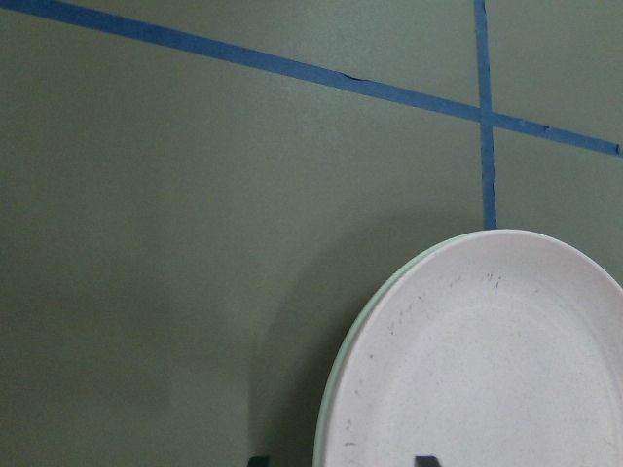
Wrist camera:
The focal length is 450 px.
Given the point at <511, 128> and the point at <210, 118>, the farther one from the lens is the point at <511, 128>.
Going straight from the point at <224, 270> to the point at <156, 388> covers 5.9 cm.
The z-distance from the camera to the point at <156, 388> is 19.7 cm.
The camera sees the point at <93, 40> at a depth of 21.0 cm.
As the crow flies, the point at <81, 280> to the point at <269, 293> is 8.3 cm.
